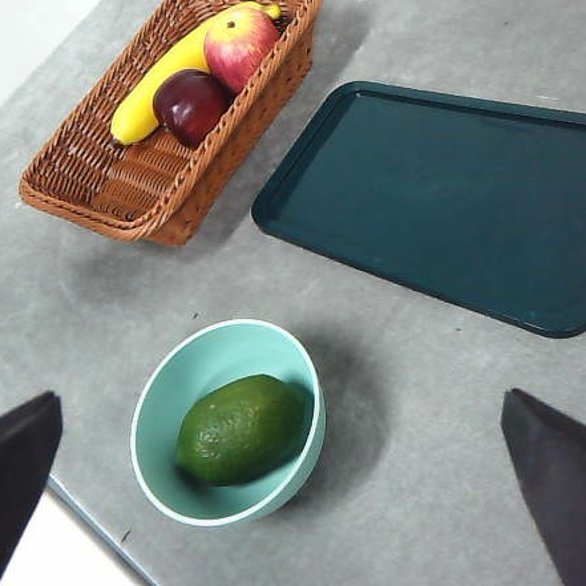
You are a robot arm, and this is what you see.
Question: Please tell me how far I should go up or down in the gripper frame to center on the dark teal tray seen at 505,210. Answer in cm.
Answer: 3.9 cm down.

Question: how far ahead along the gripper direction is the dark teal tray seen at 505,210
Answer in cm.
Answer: 28.2 cm.

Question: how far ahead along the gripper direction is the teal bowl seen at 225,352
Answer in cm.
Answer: 24.5 cm.

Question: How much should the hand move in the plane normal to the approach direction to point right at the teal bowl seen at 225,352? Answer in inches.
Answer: 1.5 in to the left and 4.9 in down.

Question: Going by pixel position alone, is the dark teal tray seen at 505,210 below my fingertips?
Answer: No.

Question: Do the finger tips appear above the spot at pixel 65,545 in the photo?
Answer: Yes.

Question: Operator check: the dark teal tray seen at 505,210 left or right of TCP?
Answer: Right.

